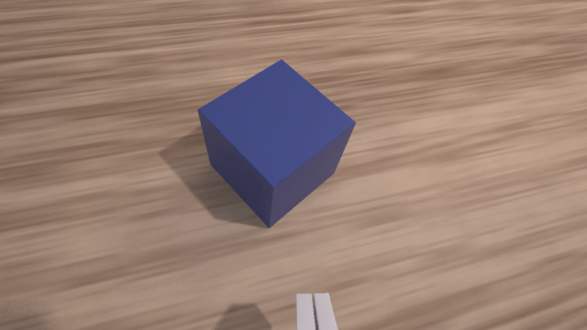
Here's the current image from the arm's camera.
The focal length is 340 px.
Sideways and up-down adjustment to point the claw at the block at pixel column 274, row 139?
0.6 inches left and 2.1 inches up.
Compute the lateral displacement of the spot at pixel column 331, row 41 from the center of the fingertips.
Just about 1.2 inches right.
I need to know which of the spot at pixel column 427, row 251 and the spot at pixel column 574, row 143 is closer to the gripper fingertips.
My pick is the spot at pixel column 427, row 251.
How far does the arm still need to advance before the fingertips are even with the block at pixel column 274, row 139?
2.1 inches or so.
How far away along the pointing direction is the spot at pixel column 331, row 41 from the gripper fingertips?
7.9 inches forward.
